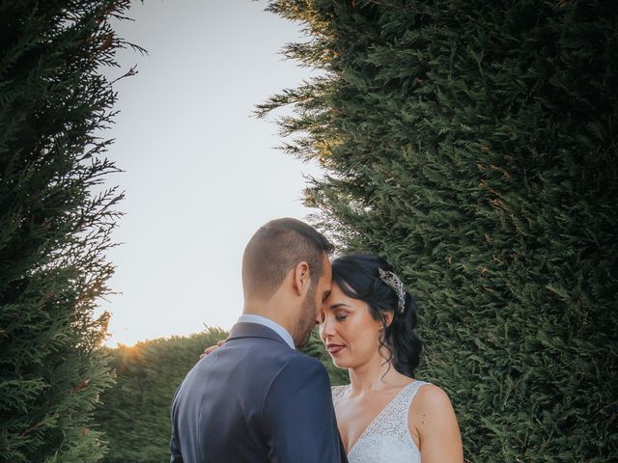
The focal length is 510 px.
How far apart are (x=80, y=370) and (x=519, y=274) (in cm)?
334

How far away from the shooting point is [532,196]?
3.59 m

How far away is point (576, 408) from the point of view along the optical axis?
329 cm

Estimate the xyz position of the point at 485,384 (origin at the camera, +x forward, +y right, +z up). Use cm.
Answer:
(380, 130, -113)

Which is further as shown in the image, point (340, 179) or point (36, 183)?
point (340, 179)

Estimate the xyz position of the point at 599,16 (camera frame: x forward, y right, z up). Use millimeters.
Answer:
(3314, 1875, 1388)

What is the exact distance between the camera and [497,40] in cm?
393

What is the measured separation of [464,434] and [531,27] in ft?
10.2

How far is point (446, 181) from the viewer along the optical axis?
412 cm

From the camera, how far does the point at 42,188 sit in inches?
145

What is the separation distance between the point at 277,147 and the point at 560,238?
542 cm

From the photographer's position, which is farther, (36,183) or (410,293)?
(410,293)

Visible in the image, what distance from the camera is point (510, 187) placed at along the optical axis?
12.2 feet

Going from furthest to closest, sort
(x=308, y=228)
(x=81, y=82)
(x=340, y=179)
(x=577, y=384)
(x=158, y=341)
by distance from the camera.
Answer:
(x=158, y=341) > (x=340, y=179) > (x=81, y=82) > (x=577, y=384) > (x=308, y=228)

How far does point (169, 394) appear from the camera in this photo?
8586mm

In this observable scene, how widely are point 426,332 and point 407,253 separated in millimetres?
713

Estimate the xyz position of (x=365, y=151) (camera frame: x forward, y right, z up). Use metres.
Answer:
(5.11, 0.56, 0.79)

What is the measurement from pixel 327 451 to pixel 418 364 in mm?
2409

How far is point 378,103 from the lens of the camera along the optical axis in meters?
5.00

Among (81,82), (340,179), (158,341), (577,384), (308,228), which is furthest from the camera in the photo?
(158,341)

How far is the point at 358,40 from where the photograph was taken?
5.15m

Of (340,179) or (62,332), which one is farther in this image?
(340,179)

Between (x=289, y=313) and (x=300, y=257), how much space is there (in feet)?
0.80
